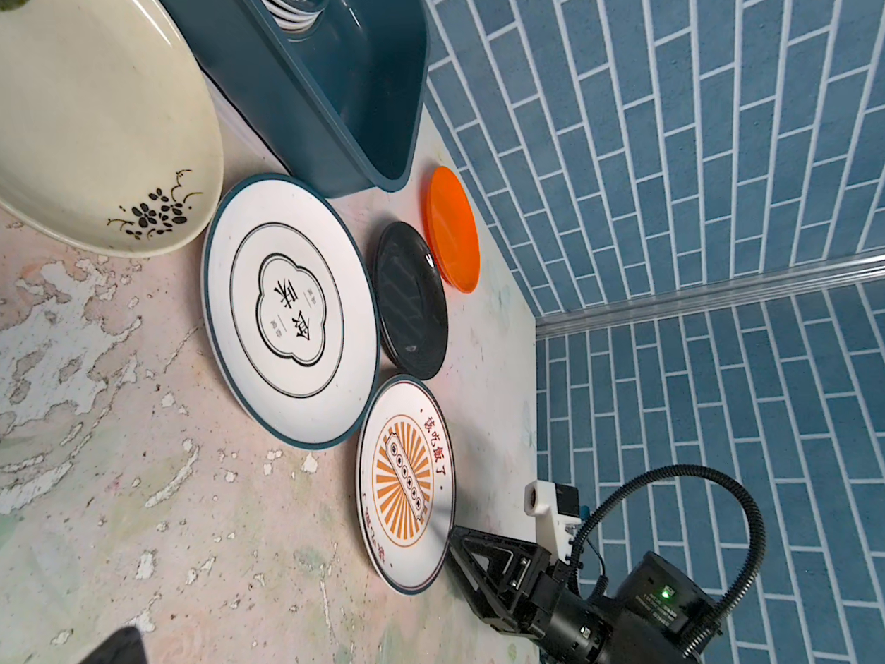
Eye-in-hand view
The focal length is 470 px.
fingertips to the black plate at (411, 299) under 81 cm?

Yes.

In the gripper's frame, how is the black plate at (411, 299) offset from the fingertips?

4.2 cm right, 7.4 cm down, 41.2 cm forward.

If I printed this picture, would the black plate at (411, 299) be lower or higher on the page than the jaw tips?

Higher.

